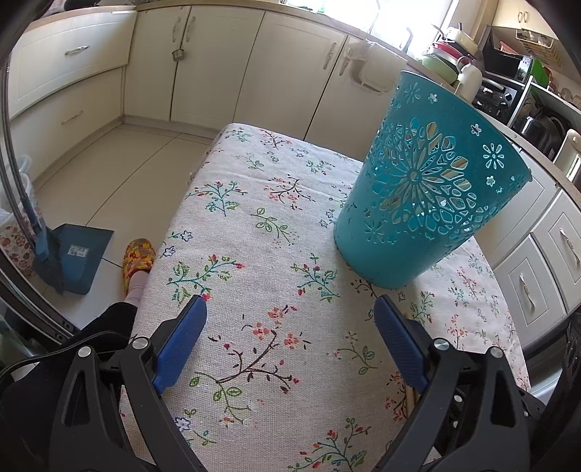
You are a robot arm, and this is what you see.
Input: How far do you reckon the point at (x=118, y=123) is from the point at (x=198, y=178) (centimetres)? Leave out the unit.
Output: 134.3
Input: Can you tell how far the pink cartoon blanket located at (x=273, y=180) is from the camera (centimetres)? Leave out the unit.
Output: Not in this picture
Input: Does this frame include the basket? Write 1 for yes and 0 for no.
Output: 1
